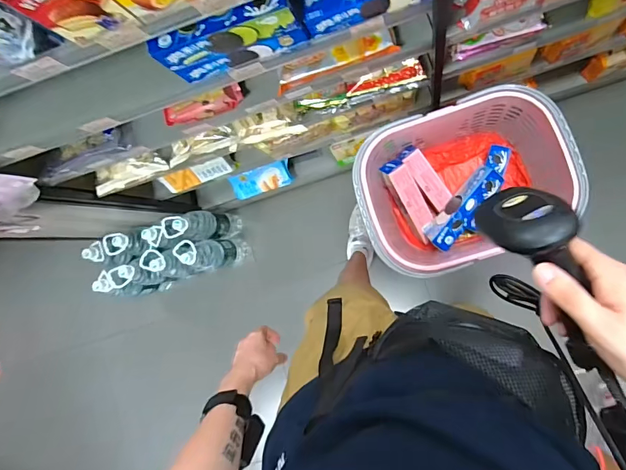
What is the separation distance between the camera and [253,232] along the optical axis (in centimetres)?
159.1

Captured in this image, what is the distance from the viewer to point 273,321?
1.717 meters

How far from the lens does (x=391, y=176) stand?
0.834 metres

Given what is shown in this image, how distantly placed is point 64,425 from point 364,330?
1.908 metres

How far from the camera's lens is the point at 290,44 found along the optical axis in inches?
23.62

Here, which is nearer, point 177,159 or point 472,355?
point 472,355

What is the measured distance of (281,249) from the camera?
5.327 feet

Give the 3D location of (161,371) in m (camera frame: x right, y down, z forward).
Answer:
(-0.657, 0.596, 1.994)

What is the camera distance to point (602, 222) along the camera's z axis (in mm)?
1660

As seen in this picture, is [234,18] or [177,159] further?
[177,159]

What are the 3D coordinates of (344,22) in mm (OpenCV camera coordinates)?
(49, -330, 575)

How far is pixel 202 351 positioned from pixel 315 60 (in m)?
1.514

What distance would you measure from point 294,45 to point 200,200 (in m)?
0.983

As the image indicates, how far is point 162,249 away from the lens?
1409 mm

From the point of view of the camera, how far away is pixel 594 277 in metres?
0.291

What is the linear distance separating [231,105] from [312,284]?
39.26 inches

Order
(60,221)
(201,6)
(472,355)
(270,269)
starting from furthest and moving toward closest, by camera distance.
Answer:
(270,269) > (60,221) > (201,6) > (472,355)

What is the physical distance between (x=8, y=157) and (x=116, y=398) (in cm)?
149.9

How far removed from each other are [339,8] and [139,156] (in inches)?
26.11

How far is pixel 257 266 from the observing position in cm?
163.4

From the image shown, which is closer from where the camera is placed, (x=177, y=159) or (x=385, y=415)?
(x=385, y=415)

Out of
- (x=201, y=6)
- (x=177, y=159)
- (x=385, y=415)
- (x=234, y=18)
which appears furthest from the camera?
(x=177, y=159)

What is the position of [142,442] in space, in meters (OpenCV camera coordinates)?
(-0.706, 0.873, 1.961)
